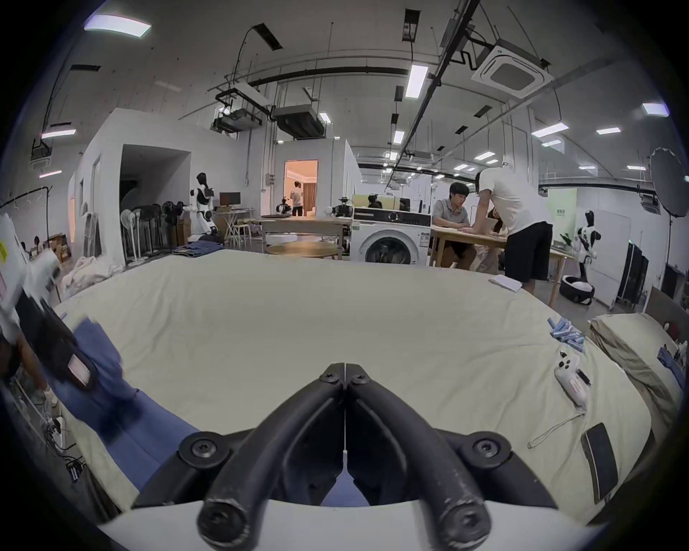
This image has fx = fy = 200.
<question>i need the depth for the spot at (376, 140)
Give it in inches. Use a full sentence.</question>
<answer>The range from the camera to the spot at (376, 140) is 280.7 inches.</answer>
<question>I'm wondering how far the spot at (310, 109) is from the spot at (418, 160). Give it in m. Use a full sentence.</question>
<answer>The real-world distance between the spot at (418, 160) and the spot at (310, 109) is approximately 5.080 meters.</answer>
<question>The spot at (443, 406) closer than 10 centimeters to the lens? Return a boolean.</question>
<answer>false</answer>
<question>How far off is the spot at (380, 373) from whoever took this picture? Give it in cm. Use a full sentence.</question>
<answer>The spot at (380, 373) lies at roughly 31.7 centimeters from the camera.</answer>
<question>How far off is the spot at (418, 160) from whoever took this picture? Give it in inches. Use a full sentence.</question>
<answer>The distance between the lens and the spot at (418, 160) is 283.7 inches.</answer>
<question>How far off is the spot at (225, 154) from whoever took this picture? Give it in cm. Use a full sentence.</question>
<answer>From the lens, the spot at (225, 154) is about 452.4 centimeters away.</answer>
